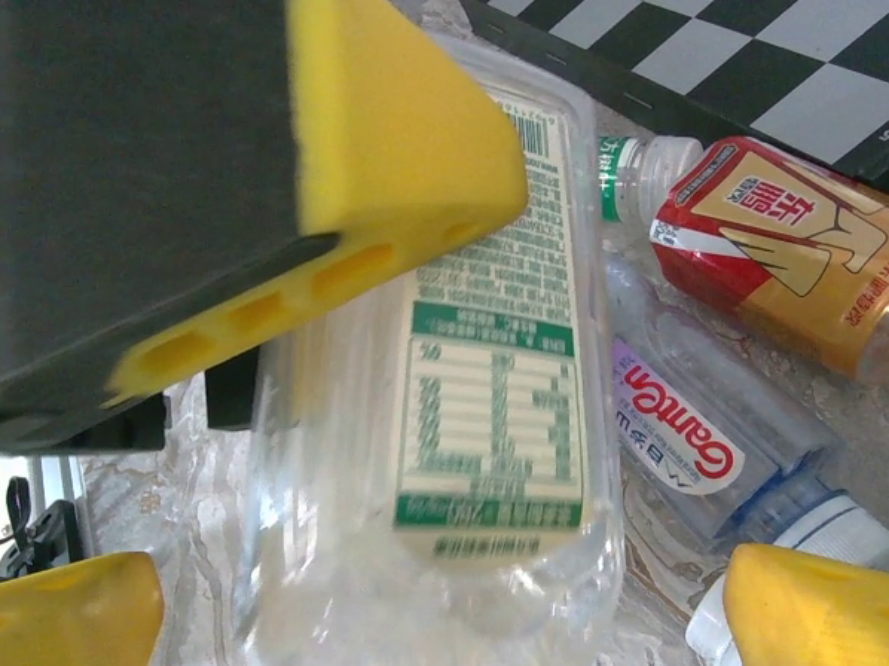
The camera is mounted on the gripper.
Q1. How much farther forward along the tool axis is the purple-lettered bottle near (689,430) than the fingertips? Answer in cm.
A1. 8.7cm forward.

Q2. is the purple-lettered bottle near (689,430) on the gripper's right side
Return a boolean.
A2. true

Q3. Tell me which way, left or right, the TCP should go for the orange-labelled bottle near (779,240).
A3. I'm going with right.

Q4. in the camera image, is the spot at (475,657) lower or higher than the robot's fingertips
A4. In the camera image, the spot at (475,657) appears lower than the robot's fingertips.

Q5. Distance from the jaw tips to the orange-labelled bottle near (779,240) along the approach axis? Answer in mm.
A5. Roughly 125mm ahead of the tips.

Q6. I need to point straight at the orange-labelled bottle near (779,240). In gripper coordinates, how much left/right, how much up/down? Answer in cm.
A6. You'd move 11.6cm right and 2.4cm up.

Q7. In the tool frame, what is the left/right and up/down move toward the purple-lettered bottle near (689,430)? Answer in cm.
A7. You'd move 7.9cm right and 2.8cm down.

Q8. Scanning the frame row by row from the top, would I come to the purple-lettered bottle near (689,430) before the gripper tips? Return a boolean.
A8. True.

